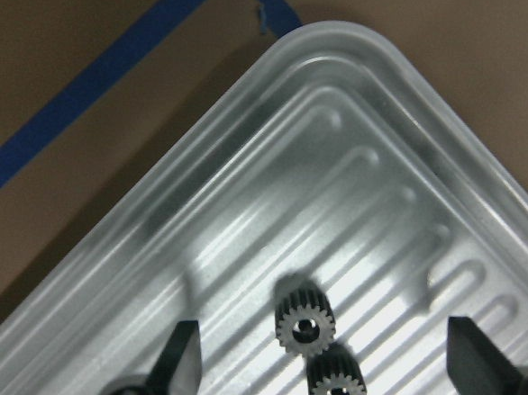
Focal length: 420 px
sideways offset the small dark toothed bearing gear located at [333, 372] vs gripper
Right 0.004m.
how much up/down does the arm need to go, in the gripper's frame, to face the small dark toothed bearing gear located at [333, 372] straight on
Down 0.013m.
